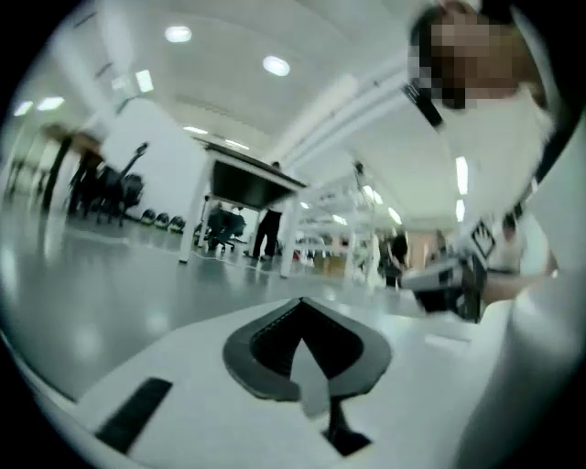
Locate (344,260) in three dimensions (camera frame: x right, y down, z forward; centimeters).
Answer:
(77.6, 45.9, 212.8)

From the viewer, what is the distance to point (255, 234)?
1.99 metres

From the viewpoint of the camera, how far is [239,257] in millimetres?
1503

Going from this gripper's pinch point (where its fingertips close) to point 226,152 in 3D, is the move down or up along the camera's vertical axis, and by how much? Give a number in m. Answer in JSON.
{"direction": "up", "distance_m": 0.574}

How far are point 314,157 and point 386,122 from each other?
169.1 cm

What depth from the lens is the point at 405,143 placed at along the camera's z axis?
6.889ft

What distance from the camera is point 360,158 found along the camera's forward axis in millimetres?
2931

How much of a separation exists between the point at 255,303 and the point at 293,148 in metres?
5.04

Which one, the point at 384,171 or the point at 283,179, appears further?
the point at 384,171

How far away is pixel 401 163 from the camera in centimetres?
266.8

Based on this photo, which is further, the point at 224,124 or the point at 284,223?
the point at 224,124

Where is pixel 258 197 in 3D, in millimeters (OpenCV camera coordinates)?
(-414, -382, 1455)

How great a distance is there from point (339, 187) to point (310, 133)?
2.34 metres

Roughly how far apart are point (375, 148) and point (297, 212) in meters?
2.83

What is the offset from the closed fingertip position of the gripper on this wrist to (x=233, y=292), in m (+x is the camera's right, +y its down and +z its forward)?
(-0.265, 0.195, 0.401)

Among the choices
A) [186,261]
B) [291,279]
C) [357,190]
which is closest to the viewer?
[186,261]

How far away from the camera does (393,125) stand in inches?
71.50

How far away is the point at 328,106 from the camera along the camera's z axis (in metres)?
3.60

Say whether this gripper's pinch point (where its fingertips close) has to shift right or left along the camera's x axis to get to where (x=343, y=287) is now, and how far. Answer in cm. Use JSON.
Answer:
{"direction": "right", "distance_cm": 38.9}

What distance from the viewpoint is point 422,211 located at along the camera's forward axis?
447.2 cm

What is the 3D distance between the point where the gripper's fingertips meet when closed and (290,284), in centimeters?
81.9

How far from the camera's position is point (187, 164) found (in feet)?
9.34

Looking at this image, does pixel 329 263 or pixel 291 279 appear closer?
pixel 291 279

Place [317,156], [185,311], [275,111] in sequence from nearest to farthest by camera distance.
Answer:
[185,311] → [317,156] → [275,111]

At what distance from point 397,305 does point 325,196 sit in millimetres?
2201

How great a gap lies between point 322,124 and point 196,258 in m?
4.08

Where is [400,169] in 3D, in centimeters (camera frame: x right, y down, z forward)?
(268.3, -161.0, 288.4)
